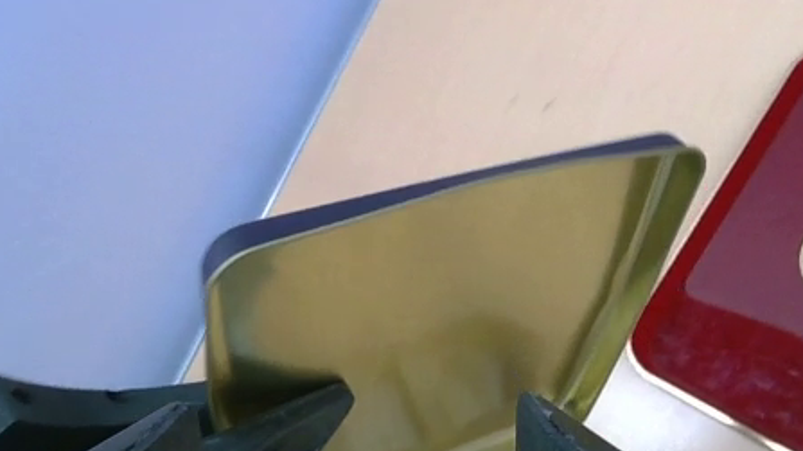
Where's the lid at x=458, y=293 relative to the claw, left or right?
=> right
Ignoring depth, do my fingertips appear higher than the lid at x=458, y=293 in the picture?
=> no
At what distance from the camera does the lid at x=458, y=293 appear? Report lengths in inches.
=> 10.3 inches
